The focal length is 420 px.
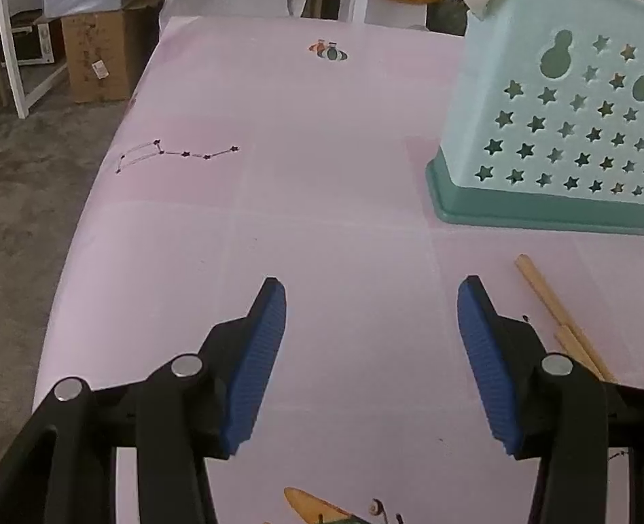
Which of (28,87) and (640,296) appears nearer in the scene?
(640,296)

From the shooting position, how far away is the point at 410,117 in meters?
0.301

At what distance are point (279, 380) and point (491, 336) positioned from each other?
90 millimetres

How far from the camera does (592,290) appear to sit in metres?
0.195

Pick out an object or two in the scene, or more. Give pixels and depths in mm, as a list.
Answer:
- mint star-punched utensil caddy (582,119): 173 mm
- pink table (303,174): 241 mm

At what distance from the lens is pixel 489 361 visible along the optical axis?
90mm

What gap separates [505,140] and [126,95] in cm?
130.8

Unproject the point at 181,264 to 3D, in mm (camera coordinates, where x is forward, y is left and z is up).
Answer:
(189, 66, -3)

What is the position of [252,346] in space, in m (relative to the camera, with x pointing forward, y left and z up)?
(0.095, 0.016, -0.020)

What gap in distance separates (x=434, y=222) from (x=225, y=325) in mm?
153

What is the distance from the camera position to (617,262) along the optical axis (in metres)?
0.210

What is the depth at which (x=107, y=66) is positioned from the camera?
1.085m

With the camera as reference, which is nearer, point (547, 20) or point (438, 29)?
point (547, 20)

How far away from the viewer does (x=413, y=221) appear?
0.727ft

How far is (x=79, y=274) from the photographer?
0.597ft

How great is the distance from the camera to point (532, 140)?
185 mm

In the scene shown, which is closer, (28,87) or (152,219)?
(152,219)

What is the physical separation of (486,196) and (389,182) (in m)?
0.060
